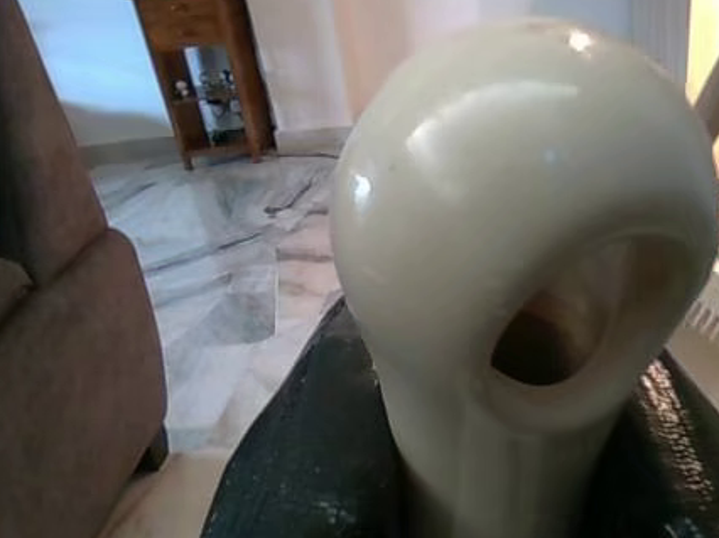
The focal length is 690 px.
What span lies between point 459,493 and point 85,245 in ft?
3.40

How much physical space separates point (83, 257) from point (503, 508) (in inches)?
40.14

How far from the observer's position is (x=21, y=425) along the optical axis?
34.06 inches

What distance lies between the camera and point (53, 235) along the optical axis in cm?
95.2

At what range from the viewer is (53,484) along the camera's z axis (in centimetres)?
90.7

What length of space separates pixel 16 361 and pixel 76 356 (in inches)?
3.51

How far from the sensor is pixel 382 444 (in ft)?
0.21

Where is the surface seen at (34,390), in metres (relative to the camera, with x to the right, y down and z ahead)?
(-0.397, 0.150, 0.882)

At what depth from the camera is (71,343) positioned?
94.3 cm

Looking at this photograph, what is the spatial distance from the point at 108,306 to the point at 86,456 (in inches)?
8.22

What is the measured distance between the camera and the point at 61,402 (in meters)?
0.92

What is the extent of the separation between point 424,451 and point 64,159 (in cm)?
102.1

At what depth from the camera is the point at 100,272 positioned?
3.325ft

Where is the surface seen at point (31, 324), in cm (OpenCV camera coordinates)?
(-40.6, 6.9, 89.4)

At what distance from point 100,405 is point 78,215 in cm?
26.9

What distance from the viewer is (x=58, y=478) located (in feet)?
3.00

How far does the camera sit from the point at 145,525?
1145mm

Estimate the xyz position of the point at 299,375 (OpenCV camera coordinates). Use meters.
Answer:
(-0.006, 0.012, 0.077)
